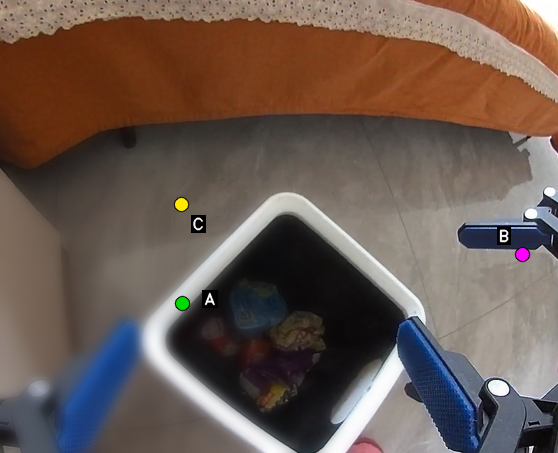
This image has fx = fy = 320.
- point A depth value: 249 millimeters
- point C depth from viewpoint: 589 millimeters
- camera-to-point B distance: 796 millimeters
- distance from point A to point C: 371 millimeters
